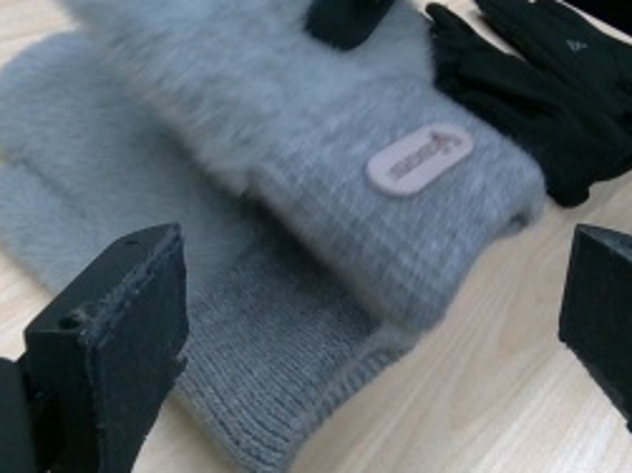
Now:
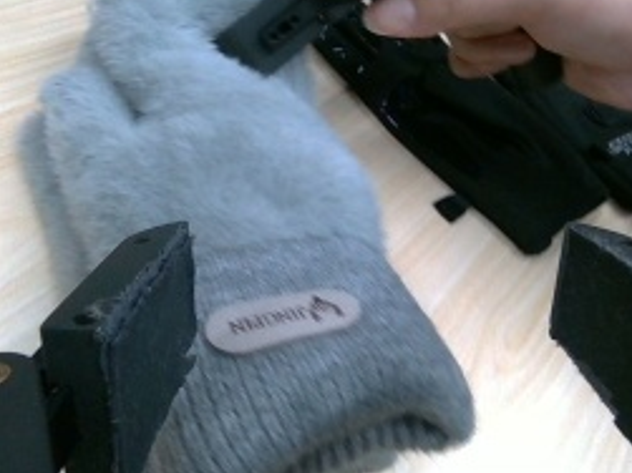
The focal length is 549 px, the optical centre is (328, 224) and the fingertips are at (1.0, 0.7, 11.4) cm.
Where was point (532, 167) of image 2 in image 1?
[565, 131]
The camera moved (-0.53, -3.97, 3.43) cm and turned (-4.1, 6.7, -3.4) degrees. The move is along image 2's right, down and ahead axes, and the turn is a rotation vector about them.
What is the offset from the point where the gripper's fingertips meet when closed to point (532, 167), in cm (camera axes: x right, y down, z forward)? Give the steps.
Match in image 1: (565, 131)
Lens distortion: small
Corrected for the turn = (565, 131) rotated by (4.1, -6.7, 3.4) degrees = (501, 107)
Shift in y = 107 - 167 = -60 px
Pixels from centre = 107 - 224 = -117 px
Depth = (focal length × move down - pixels from centre × move ahead) / shift = (549 × (-3.97) - (-117) × 3.43) / (-60) = (-2179.53 - (-401.31)) / (-60) = -1778.22 / (-60) = 29.6 cm
Right of the camera = (x - centre x) × depth / focal length = (532 - 328) × 29.6 / 549 = 11.0 cm
Down from the camera = (y - centre y) × depth / focal length = (167 - 224) × 29.6 / 549 = -3.1 cm
Offset = (right, down, depth) - fingertips = (11.0, -3.1, 29.6) - (1.0, 0.7, 11.4) = (10.0, -3.8, 18.2) cm
Between the fingers? no
